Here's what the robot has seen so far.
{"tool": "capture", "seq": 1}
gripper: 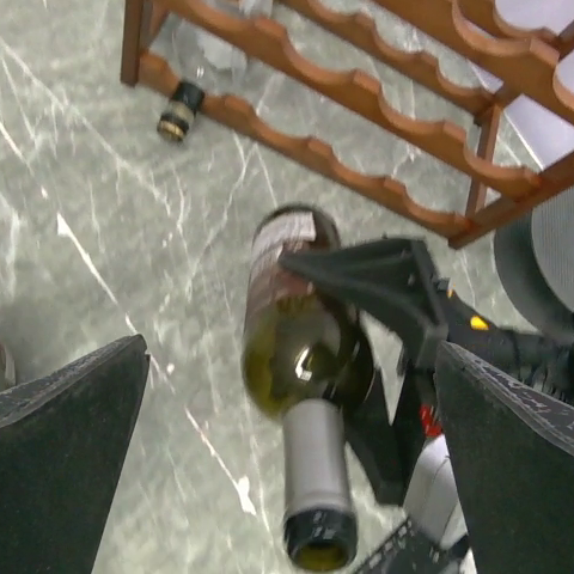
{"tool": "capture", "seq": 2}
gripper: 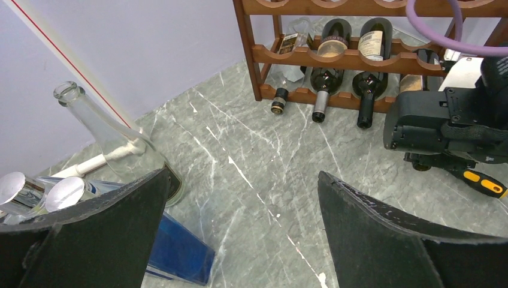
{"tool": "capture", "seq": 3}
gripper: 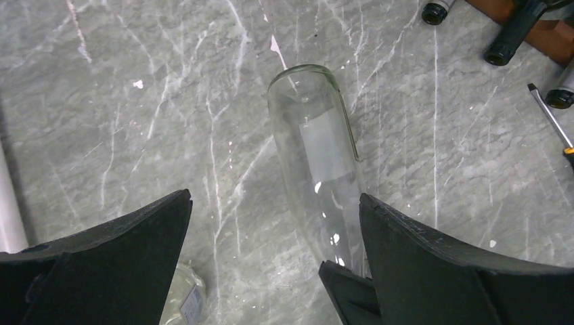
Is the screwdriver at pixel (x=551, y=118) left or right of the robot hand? Right.
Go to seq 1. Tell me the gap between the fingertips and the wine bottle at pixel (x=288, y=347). 11.8 cm.
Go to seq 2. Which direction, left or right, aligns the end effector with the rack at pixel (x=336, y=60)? Right.
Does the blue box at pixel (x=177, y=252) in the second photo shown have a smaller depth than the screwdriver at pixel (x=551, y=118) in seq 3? Yes.
